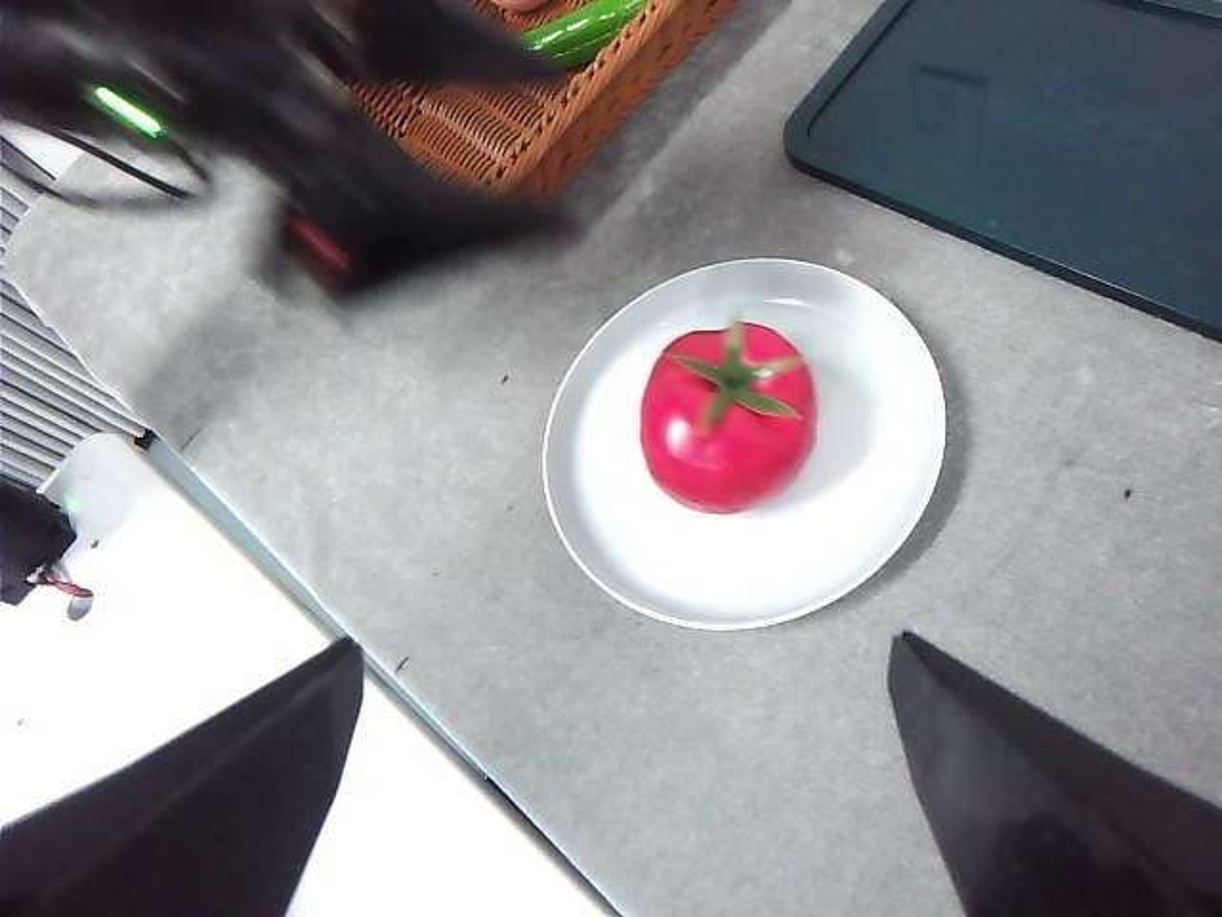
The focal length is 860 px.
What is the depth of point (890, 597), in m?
0.36
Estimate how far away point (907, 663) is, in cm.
11.4
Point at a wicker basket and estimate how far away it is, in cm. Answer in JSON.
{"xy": [485, 142], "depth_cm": 53.5}
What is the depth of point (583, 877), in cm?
36.0
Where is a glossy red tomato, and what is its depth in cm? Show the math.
Pixel: (728, 405)
Edges: (729, 329), (729, 511)
Size in the image = 511 − 329 = 182 px
Real size ≈ 7.7 cm
Depth = focal length × real size / size in the image = 860 × 7.7 / 182 = 36.4 cm
